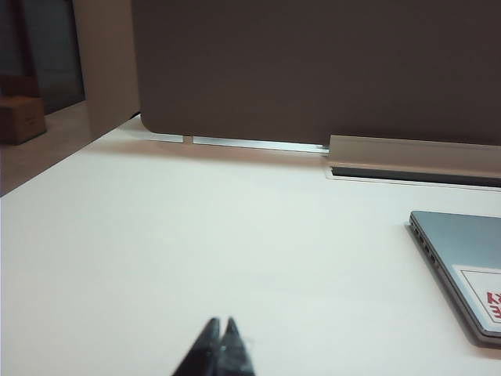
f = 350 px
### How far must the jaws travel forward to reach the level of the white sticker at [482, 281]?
217 millimetres

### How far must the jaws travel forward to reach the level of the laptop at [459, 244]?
286 millimetres

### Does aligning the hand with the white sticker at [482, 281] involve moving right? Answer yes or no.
yes

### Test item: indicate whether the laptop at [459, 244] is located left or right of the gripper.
right

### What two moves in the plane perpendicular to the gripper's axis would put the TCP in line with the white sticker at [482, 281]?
242 millimetres right / 186 millimetres down

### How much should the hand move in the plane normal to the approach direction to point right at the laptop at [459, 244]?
253 millimetres right / 191 millimetres down

